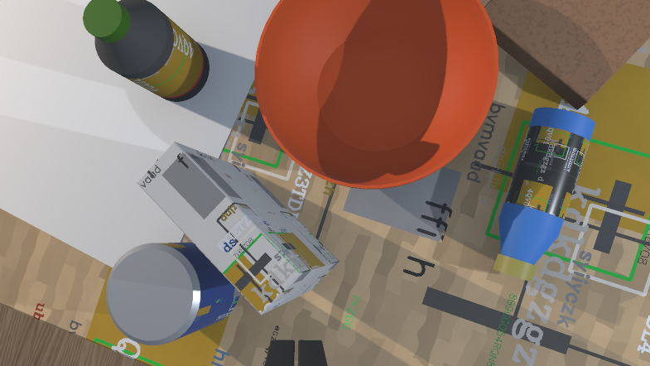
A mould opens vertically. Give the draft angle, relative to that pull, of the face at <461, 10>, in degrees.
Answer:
18
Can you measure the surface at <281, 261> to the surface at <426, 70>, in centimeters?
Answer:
24.6
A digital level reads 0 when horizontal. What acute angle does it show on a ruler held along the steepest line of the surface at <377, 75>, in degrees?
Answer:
0
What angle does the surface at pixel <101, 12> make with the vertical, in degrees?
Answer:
90
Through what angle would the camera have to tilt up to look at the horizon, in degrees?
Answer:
80
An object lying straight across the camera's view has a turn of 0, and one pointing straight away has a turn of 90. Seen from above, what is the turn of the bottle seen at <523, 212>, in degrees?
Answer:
72
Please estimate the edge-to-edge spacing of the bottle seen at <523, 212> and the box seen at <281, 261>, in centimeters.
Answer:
12.4
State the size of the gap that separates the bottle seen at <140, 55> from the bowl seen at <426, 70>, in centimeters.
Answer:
6.6
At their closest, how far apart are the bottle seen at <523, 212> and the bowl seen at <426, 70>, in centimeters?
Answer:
4.2
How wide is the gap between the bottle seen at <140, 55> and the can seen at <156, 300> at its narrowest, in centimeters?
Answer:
13.2
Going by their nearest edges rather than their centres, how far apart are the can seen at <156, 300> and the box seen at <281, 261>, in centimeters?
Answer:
2.9
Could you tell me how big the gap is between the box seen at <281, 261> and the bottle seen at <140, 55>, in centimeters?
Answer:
8.8
